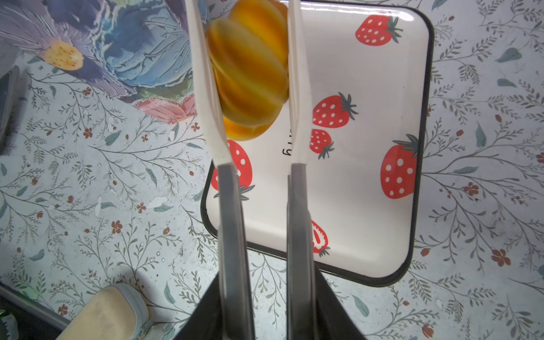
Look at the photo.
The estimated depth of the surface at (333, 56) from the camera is 11 in.
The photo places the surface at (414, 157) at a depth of 9 in.
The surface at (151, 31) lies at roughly 7 in from the camera.
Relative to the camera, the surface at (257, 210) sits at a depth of 10 in.
